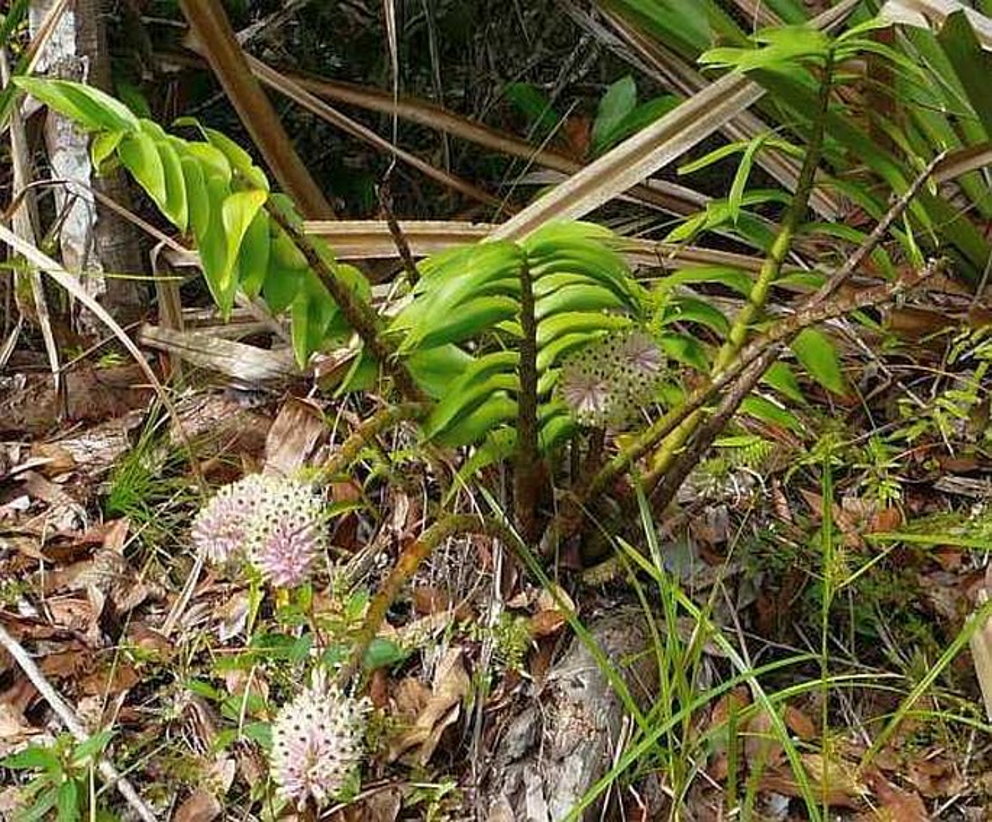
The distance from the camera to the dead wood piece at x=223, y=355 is 50.2 inches.
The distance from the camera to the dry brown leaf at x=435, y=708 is 44.0 inches.
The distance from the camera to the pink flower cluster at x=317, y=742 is 34.5 inches.
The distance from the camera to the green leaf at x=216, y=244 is 38.1 inches.
